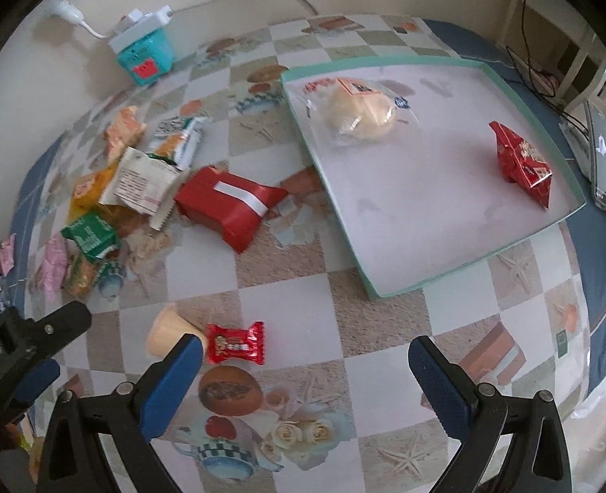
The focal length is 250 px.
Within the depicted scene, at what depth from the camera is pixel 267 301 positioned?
6.65 inches

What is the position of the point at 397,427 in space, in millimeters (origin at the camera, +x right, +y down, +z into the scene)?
(66, 123, 128)

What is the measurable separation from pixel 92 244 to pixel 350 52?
0.371 metres

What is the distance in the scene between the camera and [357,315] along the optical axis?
15.9 centimetres

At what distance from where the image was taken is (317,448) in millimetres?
129

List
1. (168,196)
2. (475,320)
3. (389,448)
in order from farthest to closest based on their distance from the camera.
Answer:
(168,196)
(475,320)
(389,448)

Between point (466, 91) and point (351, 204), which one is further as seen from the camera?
point (466, 91)

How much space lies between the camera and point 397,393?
5.41 inches

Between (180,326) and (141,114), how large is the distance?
31.9 centimetres

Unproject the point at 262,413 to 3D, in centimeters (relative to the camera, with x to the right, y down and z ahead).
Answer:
(-2.9, 11.6, 14.3)

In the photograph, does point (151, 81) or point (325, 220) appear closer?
point (325, 220)

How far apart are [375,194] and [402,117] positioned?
0.072 metres

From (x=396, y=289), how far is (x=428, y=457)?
0.135 m

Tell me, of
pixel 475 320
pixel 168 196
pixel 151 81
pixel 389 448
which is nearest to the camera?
pixel 389 448

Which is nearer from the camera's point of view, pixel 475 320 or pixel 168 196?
pixel 475 320

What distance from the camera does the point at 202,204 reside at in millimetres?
167

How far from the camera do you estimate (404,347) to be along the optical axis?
0.485ft

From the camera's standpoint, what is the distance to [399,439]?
0.124 m

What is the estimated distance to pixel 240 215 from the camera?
165mm

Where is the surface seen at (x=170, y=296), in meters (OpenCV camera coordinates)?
(-0.108, 0.039, 0.178)

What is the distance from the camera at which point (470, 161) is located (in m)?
0.183

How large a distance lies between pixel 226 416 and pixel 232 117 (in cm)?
27.5

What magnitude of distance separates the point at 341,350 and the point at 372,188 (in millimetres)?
122
